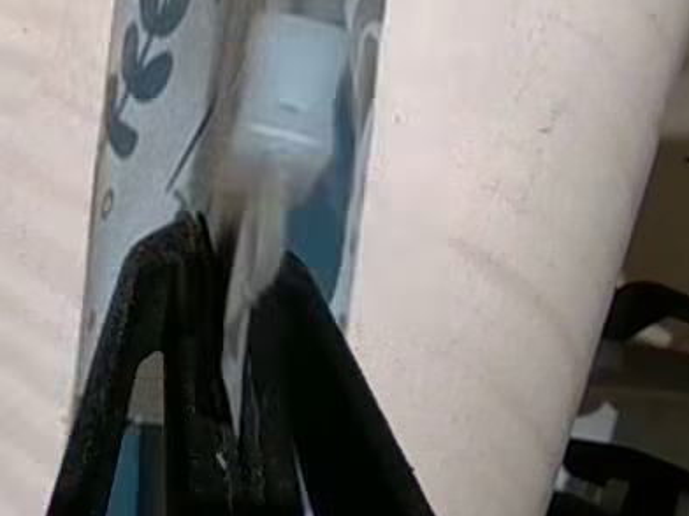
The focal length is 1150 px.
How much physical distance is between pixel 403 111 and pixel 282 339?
14.5 cm

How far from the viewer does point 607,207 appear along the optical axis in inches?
10.22

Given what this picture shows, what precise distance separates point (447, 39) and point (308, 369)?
162 millimetres

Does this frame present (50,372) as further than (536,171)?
No

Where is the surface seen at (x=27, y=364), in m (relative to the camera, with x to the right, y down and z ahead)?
(-0.059, 0.020, 0.208)

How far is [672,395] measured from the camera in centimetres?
83.3

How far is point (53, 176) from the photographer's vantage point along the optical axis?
0.734 feet

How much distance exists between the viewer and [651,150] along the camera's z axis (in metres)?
0.278

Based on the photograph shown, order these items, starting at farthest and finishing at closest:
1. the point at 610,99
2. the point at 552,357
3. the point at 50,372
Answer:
the point at 610,99, the point at 552,357, the point at 50,372

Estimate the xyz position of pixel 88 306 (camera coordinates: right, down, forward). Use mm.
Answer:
(-48, 9, 211)

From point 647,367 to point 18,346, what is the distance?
2.257ft

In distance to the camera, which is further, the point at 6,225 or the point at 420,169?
the point at 420,169

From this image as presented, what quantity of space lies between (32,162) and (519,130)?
10.2 centimetres

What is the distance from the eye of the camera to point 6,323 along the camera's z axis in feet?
0.689

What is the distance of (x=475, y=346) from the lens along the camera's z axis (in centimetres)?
23.4

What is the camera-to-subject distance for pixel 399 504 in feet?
0.302

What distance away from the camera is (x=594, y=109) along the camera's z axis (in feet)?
0.864

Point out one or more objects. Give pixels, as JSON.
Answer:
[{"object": "white slider", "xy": [289, 88]}]
